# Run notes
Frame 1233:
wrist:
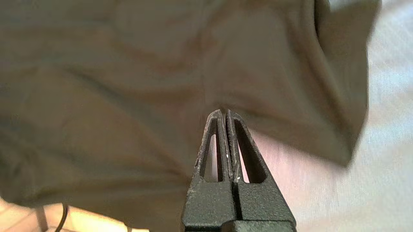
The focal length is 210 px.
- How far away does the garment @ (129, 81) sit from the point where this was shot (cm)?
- Close to 26.9 centimeters.
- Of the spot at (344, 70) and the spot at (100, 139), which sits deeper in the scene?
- It would be the spot at (100, 139).
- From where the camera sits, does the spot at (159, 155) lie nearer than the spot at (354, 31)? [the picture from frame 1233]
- Nope
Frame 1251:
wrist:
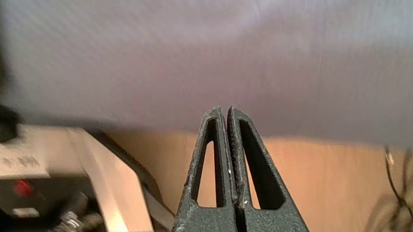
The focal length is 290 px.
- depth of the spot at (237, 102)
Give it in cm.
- Somewhere near 23.6 centimeters.
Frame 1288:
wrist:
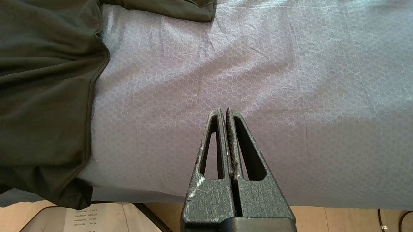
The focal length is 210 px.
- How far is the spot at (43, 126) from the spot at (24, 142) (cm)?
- 2.8 centimeters or so.
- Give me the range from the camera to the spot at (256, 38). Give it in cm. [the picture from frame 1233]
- Roughly 20.9 centimeters from the viewpoint.
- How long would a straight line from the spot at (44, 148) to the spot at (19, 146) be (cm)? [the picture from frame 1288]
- About 2.7 centimeters.
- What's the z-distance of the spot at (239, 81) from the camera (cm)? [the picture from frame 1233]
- Its depth is about 22.1 centimeters.
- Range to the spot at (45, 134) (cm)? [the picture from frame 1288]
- About 23.7 centimeters.
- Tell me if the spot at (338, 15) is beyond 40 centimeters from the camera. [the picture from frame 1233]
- Nope
